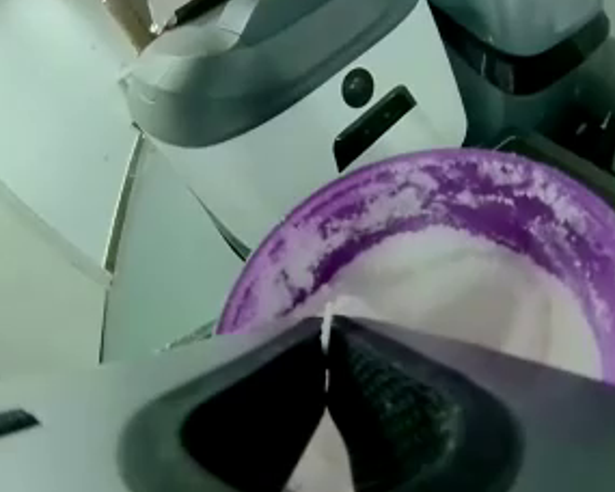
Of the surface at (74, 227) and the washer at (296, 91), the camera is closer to the washer at (296, 91).
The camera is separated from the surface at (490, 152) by 12.6 centimetres.
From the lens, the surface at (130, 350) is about 179.9 centimetres away.
